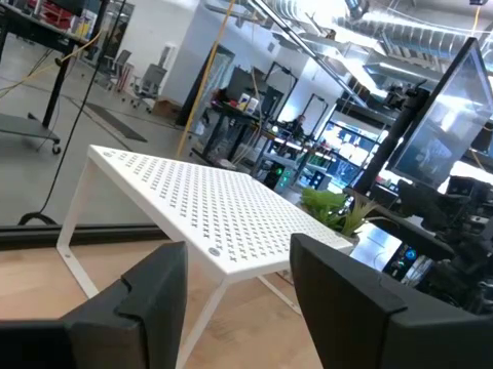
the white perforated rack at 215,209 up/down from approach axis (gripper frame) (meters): down by 0.089
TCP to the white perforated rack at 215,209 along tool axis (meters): 0.234
